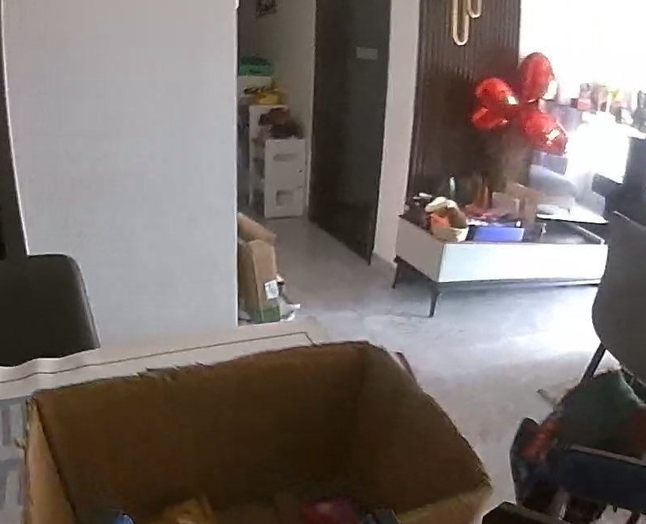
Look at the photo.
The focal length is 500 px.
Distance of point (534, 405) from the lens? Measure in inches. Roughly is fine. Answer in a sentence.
Point (534, 405) appears at a camera distance of 71in.
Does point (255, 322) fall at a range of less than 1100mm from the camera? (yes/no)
No
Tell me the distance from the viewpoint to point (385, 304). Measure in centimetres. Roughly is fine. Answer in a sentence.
Looking through the camera, point (385, 304) is about 245cm away.
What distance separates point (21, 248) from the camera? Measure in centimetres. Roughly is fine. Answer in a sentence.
The distance between the lens and point (21, 248) is 115cm.
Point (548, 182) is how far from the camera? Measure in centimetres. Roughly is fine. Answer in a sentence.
Looking through the camera, point (548, 182) is about 284cm away.
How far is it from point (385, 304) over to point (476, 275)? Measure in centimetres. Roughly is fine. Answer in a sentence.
The straight-line distance between point (385, 304) and point (476, 275) is 48cm.
